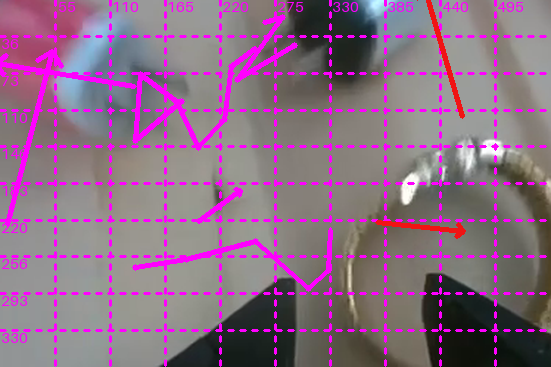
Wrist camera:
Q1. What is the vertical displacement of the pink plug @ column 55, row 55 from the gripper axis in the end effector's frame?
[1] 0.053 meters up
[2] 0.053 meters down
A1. 1

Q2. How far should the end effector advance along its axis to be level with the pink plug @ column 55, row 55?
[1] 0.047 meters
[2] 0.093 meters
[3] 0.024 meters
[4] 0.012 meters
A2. 3

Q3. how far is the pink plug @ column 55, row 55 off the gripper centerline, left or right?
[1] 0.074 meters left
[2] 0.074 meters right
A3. 1

